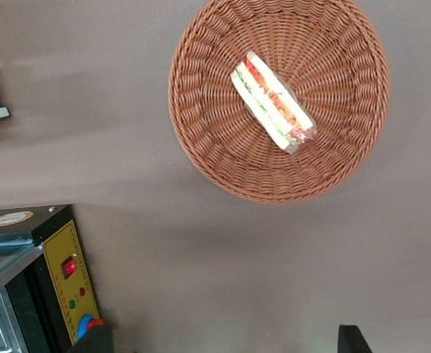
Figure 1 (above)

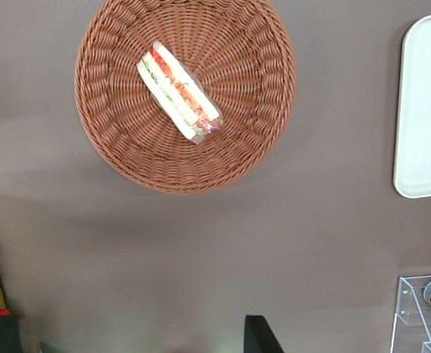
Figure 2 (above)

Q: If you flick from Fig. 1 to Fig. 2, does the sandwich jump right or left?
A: Left
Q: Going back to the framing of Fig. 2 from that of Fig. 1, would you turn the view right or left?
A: Right
